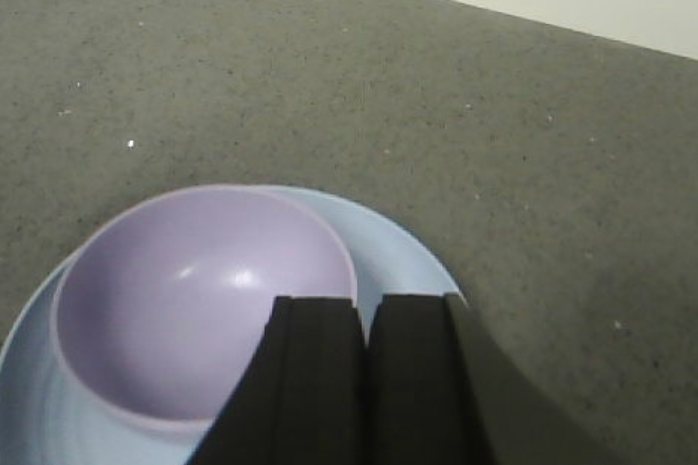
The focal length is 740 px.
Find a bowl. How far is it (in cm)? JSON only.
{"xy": [165, 296], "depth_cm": 39.3}
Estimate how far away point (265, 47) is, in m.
0.592
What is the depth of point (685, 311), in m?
0.424
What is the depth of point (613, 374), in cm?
39.0
